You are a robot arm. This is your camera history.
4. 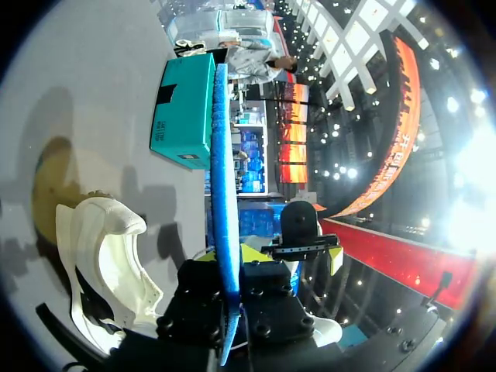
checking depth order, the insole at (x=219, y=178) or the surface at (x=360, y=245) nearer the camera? the insole at (x=219, y=178)
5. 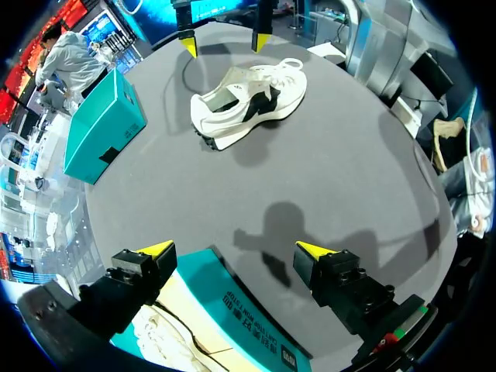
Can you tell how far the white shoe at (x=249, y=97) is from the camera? roughly 26 centimetres
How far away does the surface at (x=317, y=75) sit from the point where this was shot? roughly 37 centimetres
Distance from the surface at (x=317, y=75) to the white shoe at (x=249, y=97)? roughly 29 centimetres
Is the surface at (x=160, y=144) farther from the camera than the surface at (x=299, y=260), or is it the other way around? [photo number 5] the surface at (x=160, y=144)
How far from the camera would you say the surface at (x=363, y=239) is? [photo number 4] roughly 305 centimetres
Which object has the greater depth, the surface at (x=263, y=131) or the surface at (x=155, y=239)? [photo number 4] the surface at (x=263, y=131)
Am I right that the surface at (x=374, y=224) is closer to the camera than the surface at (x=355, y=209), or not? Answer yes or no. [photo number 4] yes
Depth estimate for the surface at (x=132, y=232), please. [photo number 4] roughly 13 centimetres
